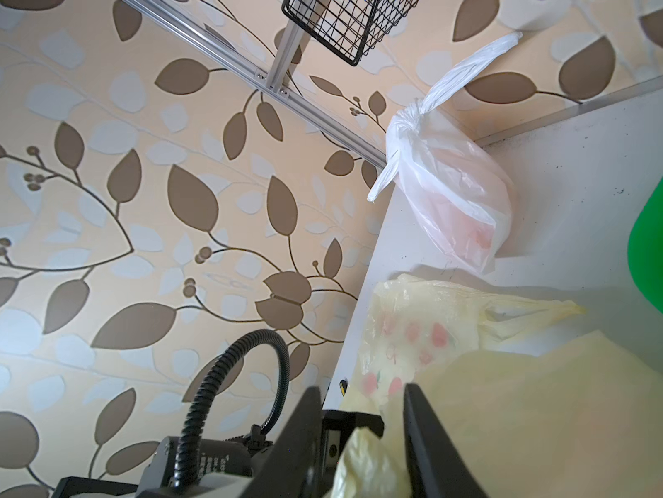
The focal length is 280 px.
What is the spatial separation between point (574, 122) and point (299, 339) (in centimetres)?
76.7

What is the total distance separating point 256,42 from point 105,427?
0.867 m

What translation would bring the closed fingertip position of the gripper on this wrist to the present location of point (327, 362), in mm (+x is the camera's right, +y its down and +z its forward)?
(-16, 274, 768)

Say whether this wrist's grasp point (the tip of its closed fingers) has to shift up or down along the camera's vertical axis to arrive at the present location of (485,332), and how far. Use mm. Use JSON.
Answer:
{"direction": "down", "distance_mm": 70}

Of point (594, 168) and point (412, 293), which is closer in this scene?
point (594, 168)

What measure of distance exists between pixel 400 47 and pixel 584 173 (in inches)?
13.77

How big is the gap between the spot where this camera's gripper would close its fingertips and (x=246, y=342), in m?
0.126

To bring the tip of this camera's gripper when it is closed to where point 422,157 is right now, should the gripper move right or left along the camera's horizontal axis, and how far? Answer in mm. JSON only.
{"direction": "right", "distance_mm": 127}

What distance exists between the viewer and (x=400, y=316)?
1.941 ft

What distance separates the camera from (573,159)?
0.378m

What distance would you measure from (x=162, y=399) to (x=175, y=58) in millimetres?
751

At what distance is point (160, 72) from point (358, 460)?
0.835 m

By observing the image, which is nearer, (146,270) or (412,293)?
(412,293)

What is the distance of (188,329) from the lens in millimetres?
726

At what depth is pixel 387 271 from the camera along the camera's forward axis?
2.340ft

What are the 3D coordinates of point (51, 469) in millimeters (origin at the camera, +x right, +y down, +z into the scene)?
(-579, 429, 654)

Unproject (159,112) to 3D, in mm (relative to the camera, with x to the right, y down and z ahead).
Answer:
(-390, -293, 679)

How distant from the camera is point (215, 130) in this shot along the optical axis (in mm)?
719

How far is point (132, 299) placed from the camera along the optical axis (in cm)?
68.3

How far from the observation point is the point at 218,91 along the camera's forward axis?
2.351ft

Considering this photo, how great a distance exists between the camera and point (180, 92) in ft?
2.266

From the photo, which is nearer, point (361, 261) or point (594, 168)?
point (594, 168)

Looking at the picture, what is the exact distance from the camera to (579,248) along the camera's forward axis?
0.335 meters

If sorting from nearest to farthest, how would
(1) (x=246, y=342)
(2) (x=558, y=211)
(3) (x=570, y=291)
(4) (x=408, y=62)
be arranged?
1. (1) (x=246, y=342)
2. (3) (x=570, y=291)
3. (2) (x=558, y=211)
4. (4) (x=408, y=62)

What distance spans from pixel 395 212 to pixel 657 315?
1.836 ft

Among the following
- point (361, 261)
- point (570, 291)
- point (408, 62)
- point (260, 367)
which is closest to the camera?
point (570, 291)

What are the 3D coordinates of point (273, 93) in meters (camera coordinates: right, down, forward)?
(-0.146, -0.380, 0.744)
